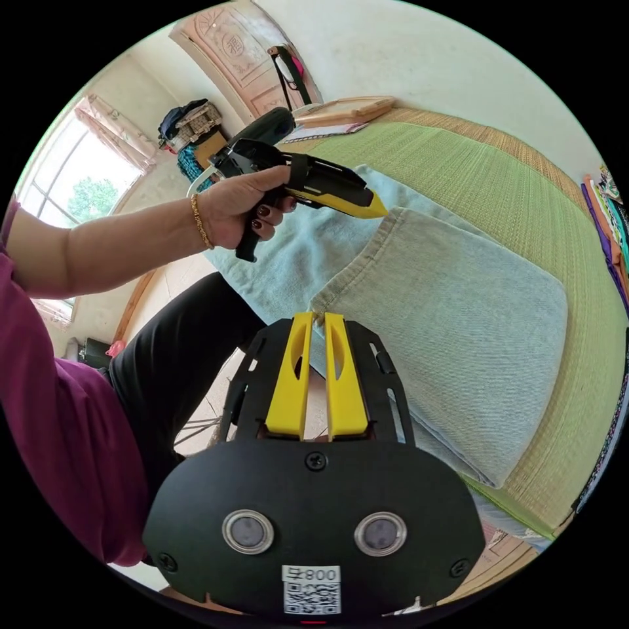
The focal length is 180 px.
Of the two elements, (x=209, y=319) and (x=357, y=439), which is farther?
(x=209, y=319)

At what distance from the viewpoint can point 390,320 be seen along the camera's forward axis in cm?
19.7

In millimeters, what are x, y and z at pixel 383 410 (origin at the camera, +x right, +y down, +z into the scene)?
(26, 35, 64)

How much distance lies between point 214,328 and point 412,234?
397 millimetres

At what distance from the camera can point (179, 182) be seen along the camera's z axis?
5.697 feet

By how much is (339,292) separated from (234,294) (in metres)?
0.251

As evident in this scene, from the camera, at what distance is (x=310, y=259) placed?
0.280 m

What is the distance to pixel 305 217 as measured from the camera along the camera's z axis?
12.59 inches

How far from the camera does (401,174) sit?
12.00 inches

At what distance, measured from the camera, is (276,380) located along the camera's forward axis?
0.075 metres

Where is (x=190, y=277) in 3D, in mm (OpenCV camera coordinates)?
(-1306, -442, 1613)

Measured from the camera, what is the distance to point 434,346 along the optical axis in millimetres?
170

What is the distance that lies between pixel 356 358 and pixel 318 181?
0.172 m

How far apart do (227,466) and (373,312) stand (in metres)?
0.196

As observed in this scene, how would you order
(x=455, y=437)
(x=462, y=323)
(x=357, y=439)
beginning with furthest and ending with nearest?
(x=462, y=323) > (x=455, y=437) > (x=357, y=439)

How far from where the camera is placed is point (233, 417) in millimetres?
62

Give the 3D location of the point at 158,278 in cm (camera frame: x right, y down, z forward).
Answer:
(-234.2, -60.9, 206.7)

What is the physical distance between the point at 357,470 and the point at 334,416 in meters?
0.023

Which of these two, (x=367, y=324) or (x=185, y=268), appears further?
(x=185, y=268)

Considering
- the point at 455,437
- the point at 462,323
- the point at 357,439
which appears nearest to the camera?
the point at 357,439

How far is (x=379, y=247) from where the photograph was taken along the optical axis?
0.233m

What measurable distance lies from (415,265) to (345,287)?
9.6 cm

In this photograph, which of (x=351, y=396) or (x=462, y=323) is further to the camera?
(x=462, y=323)
